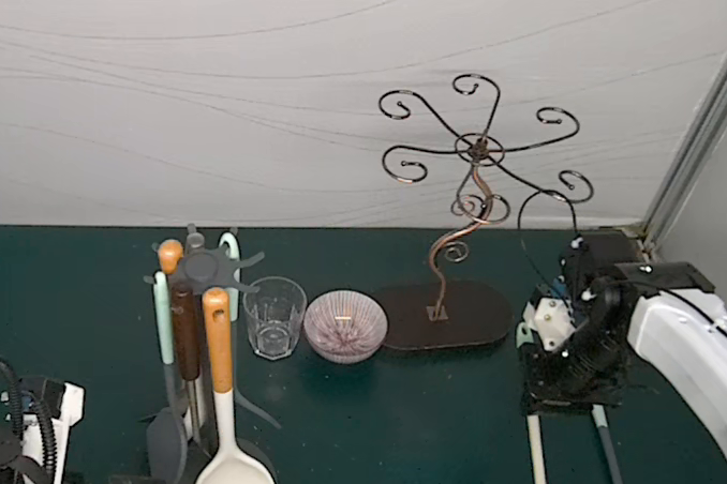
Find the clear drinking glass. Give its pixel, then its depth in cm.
(272, 304), 108.5 cm
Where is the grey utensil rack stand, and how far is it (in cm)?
(206, 269), 64.8 cm
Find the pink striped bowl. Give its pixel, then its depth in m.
(345, 326), 1.101 m
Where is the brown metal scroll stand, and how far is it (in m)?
(438, 314), 1.111 m
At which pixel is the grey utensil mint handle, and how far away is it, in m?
(166, 426), 0.885 m
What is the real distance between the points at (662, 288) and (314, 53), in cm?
55.5
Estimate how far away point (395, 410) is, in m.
1.080
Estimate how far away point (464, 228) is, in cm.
98.2
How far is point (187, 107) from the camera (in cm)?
110.2
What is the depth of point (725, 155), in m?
1.109
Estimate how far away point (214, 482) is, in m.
0.804
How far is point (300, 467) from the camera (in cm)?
97.8
